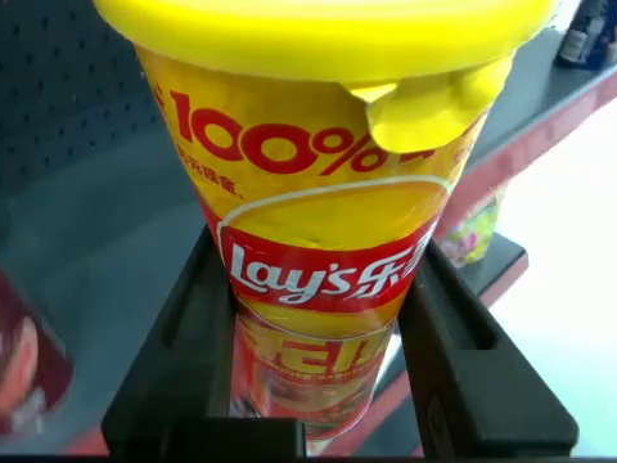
Operator: So how far is the point at (507, 311) from the point at (454, 108), in centimetres? Number only.
Robot: 145.3
Operator: Give the depth of the red chip can located at (320, 245) relative to the camera. [centimetres] Number only.
Robot: 6.9
Operator: Could you estimate how far the point at (270, 238) is from the camera, in centimetres? Number only.
Robot: 7.0
Operator: Out of the point at (302, 283) and the point at (328, 358), which is closer in?
Robot: point at (302, 283)
Operator: Find the distance between the point at (507, 311) and the camera. [centimetres] Number only.
Robot: 134.9
Operator: How far is the point at (454, 108) from where the picture was taken, in centimetres? Number only.
Robot: 5.6
Operator: What distance is the point at (115, 308) from the camera at, in centimetres? Number only.
Robot: 29.2
Operator: camera to the point at (422, 212) distance pls
[centimetres] Number only.
Robot: 7.0
